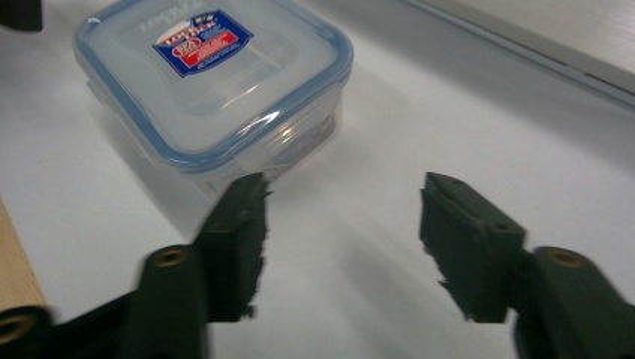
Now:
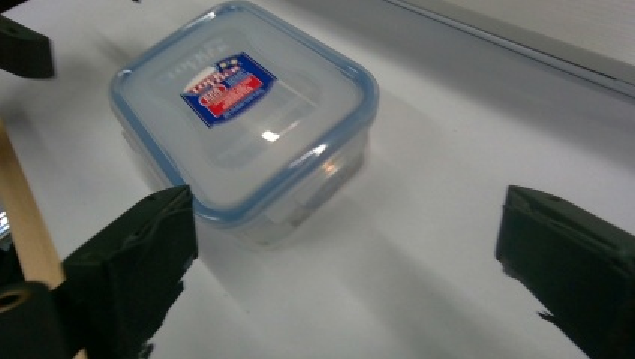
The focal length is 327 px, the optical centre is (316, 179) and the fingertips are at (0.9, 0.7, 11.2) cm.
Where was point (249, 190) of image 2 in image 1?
[220, 136]
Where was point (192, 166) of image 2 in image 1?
[161, 113]
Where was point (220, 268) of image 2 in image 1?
[180, 218]
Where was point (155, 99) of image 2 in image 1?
[124, 48]
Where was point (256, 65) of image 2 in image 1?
[233, 21]
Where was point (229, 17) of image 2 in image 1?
out of view
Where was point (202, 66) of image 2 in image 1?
[177, 20]
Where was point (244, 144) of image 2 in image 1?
[218, 94]
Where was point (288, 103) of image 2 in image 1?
[263, 58]
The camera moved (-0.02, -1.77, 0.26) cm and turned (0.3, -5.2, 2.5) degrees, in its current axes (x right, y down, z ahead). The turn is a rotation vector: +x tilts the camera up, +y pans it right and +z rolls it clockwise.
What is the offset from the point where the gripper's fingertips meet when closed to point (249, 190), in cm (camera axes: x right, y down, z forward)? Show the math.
Match in image 1: (220, 136)
Lens distortion: small
Corrected for the turn = (220, 136) rotated by (-0.3, 5.2, -2.5) degrees = (250, 142)
Disparity in y = 142 - 190 = -48 px
Pixels from centre = 142 - 179 = -37 px
Depth = (focal length * move down - pixels from centre * move ahead) / disparity = (327 * (-1.77) - (-37) * 0.26) / (-48) = (-578.79 - (-9.62)) / (-48) = -569.17 / (-48) = 11.9 cm
Right of the camera = (x - centre x) * depth / focal length = (249 - 316) * 11.9 / 327 = -2.4 cm
Down from the camera = (y - centre y) * depth / focal length = (190 - 179) * 11.9 / 327 = 0.4 cm
From the fingertips = (right, down, depth) - fingertips = (-2.4, 0.4, 11.9) - (0.9, 0.7, 11.2) = (-3.3, -0.3, 0.7) cm
Is that point where the fingertips would close? maybe
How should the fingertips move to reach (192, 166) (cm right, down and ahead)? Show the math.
Match in image 1: (161, 113)
Lens distortion: small
Corrected for the turn = (161, 113) rotated by (-0.3, 5.2, -2.5) degrees = (194, 123)
Disparity in y = 123 - 166 = -43 px
Pixels from centre = 123 - 179 = -56 px
Depth = (focal length * move down - pixels from centre * move ahead) / disparity = (327 * (-1.77) - (-56) * 0.26) / (-43) = (-578.79 - (-14.56)) / (-43) = -564.23 / (-43) = 13.1 cm
Right of the camera = (x - centre x) * depth / focal length = (192 - 316) * 13.1 / 327 = -5.0 cm
Down from the camera = (y - centre y) * depth / focal length = (166 - 179) * 13.1 / 327 = -0.5 cm
From the fingertips = (right, down, depth) - fingertips = (-5.0, -0.5, 13.1) - (0.9, 0.7, 11.2) = (-5.9, -1.2, 1.9) cm
Is that point where the fingertips would close? no
